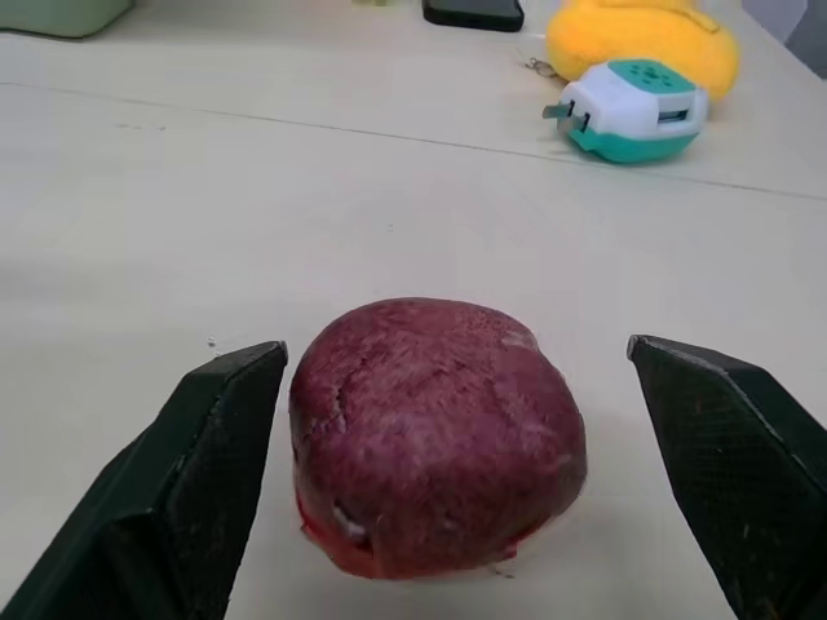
What width must the gripper clear to close on the dark red round fruit at [439, 454]?
4.9 cm.
Camera-to-dark red round fruit at [439, 454] range?
7.7 cm.
